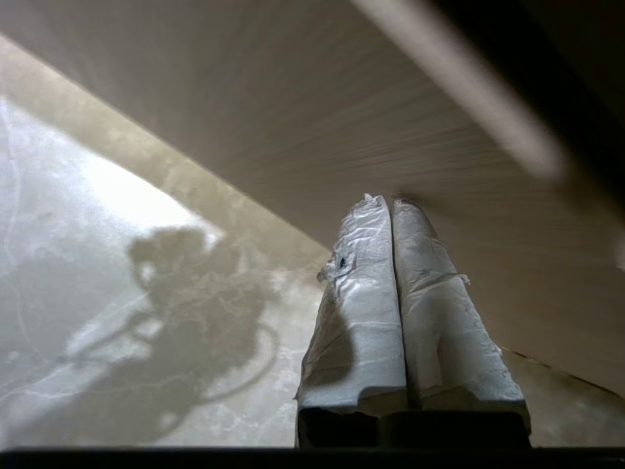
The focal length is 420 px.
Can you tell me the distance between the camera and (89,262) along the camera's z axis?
18.81 inches

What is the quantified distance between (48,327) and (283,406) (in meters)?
0.292

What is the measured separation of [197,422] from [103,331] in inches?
6.29

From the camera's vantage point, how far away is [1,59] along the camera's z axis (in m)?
0.438

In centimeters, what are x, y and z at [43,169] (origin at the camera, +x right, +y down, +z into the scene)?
(-27.5, -6.7, 45.7)

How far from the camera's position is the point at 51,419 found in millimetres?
478

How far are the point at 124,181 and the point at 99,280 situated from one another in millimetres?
112

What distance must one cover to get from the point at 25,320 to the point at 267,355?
0.265m

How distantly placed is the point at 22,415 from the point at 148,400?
12.0 cm

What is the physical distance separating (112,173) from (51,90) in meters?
0.098

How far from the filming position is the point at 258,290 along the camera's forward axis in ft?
1.788

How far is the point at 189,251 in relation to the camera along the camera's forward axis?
20.23 inches

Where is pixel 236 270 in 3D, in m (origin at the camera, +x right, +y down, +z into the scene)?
(-0.094, 0.045, 0.534)

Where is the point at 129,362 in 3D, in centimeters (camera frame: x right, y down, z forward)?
(-20.8, 14.7, 50.0)

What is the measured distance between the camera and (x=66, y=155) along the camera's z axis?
1.518 feet

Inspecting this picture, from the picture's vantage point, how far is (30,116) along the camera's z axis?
449 millimetres

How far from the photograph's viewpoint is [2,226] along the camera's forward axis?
1.472 feet

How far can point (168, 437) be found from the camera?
517mm
